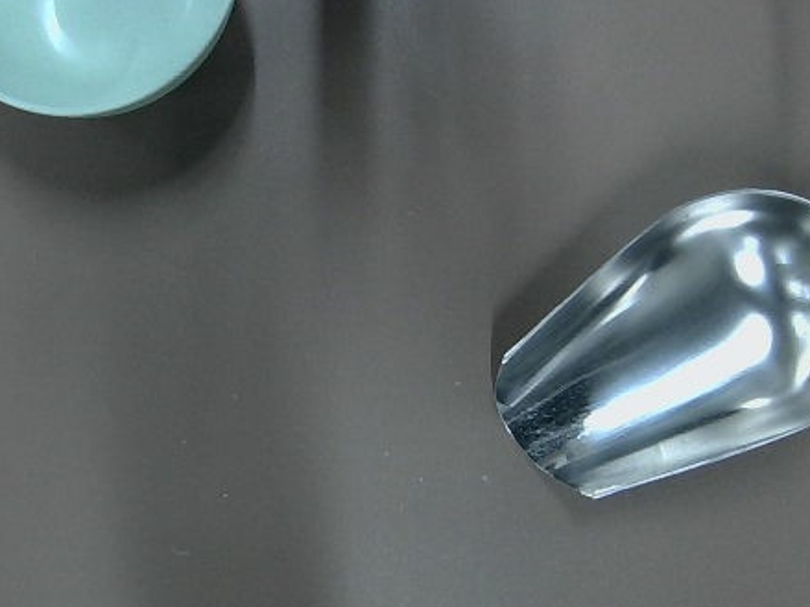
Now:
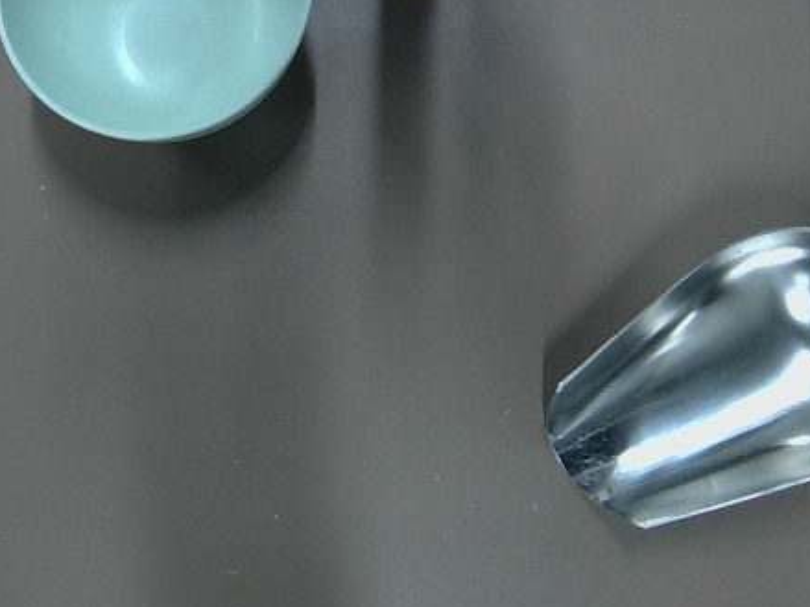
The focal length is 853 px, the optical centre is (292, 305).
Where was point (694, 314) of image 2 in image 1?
[645, 277]
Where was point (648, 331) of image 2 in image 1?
[599, 294]
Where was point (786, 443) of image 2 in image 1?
[735, 409]
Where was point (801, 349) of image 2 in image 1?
[751, 313]
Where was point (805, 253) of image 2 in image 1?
[754, 216]
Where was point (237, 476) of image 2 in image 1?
[185, 456]
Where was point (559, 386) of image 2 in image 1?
[507, 356]
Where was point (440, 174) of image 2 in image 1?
[384, 142]
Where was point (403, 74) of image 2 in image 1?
[344, 39]
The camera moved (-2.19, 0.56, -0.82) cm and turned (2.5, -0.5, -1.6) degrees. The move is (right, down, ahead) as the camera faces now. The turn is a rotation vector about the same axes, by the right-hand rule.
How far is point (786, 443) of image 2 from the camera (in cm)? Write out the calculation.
Same point in image 1: (735, 409)
Lens distortion: small
Without the rotation = (735, 409) rotated by (-2.5, 0.5, 1.6) degrees = (744, 460)
Shift in x = 744 - 786 = -42 px
Pixels from centre = 744 - 292 = 452 px
Depth = (focal length * move right - pixels from centre * move ahead) / shift = (853 * (-2.19) - 452 * (-0.82)) / (-42) = (-1868.07 - (-370.64)) / (-42) = -1497.43 / (-42) = 35.7 cm
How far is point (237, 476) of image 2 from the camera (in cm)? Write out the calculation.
Same point in image 1: (185, 456)
Lens distortion: small
Without the rotation = (185, 456) rotated by (-2.5, 0.5, 1.6) degrees = (187, 492)
Shift in x = 187 - 237 = -50 px
Pixels from centre = 187 - 292 = -105 px
Depth = (focal length * move right - pixels from centre * move ahead) / shift = (853 * (-2.19) - (-105) * (-0.82)) / (-50) = (-1868.07 - 86.1) / (-50) = -1954.17 / (-50) = 39.1 cm
